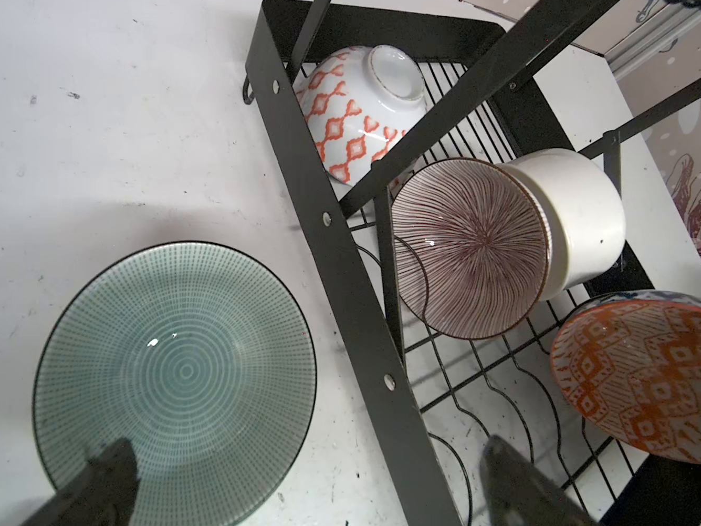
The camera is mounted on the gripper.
What move in the gripper's own frame would carry the fingertips to the rack at (x=328, y=204) in cm?
To touch the rack at (x=328, y=204), the robot must shift its gripper 1.5 cm to the right, 1.5 cm up and 14.1 cm forward.
What is the lateral distance, with direction, from the gripper tips to the teal bowl at (x=176, y=380) in cm?
To be in line with the teal bowl at (x=176, y=380), the fingertips should slide 6.7 cm to the left.
How much does the wrist need to advance for the fingertips to be even with the teal bowl at (x=176, y=380) in cm?
The axial distance from the jaws to the teal bowl at (x=176, y=380) is 7.7 cm.
